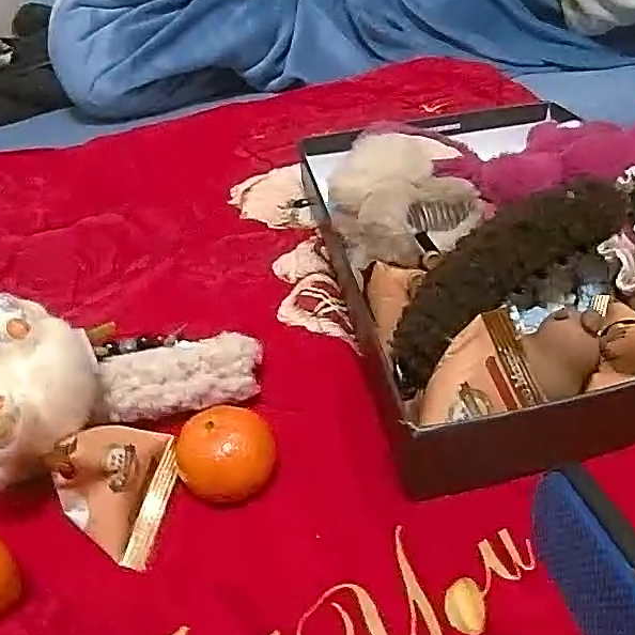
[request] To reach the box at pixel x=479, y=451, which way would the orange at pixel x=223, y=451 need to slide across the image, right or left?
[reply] Right
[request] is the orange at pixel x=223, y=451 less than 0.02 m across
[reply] Nope
